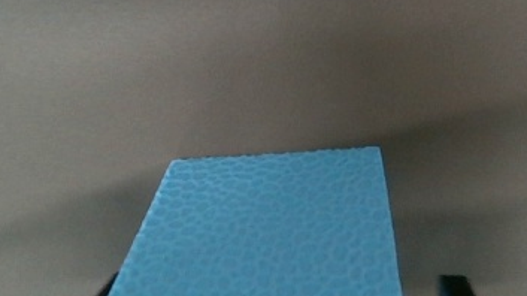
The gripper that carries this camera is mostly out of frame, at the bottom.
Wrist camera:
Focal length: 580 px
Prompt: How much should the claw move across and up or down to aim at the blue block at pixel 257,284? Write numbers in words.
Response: left zero centimetres, up two centimetres

